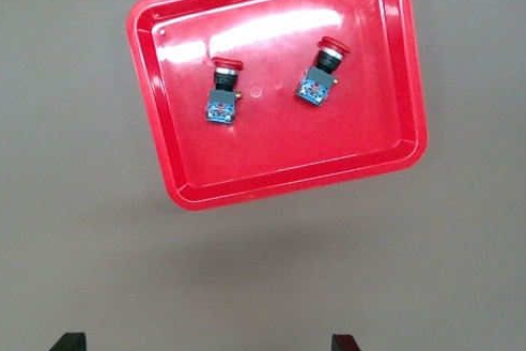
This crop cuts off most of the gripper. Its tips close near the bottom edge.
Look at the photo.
1. Is the red tray at pixel <265, 18> less than 30 inches from the gripper's fingertips?
1. Yes 2. No
1
